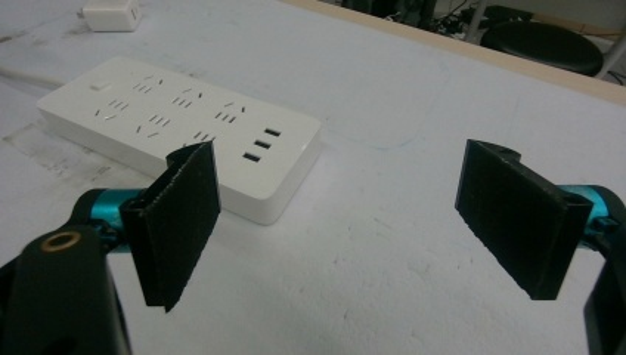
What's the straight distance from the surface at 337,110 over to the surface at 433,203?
4.9 inches
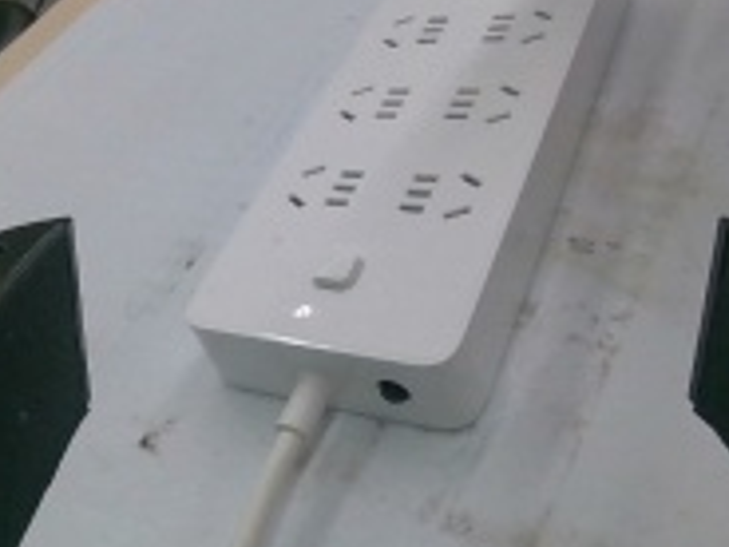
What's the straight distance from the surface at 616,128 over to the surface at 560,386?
4.3 inches
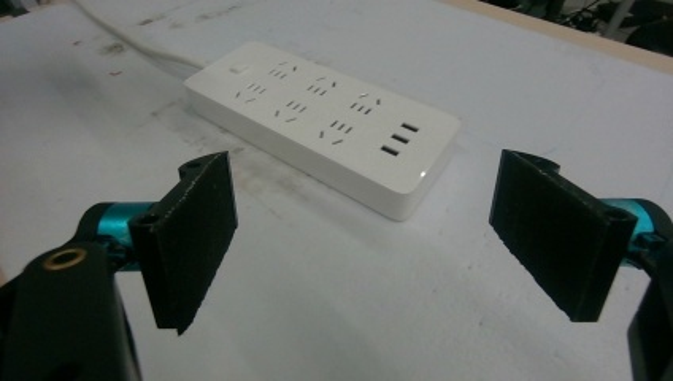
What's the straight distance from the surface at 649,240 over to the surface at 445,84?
10.8 inches
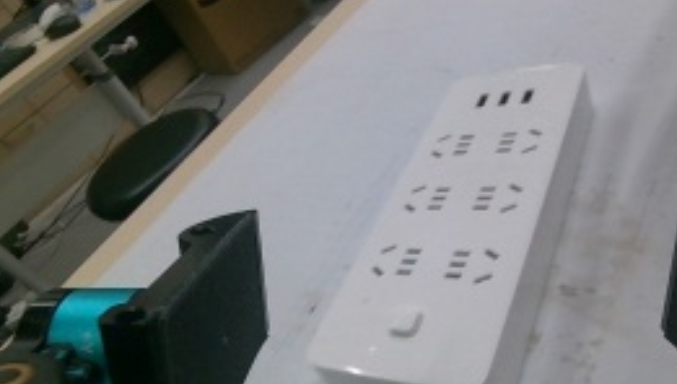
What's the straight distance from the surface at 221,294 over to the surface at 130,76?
127.4 inches
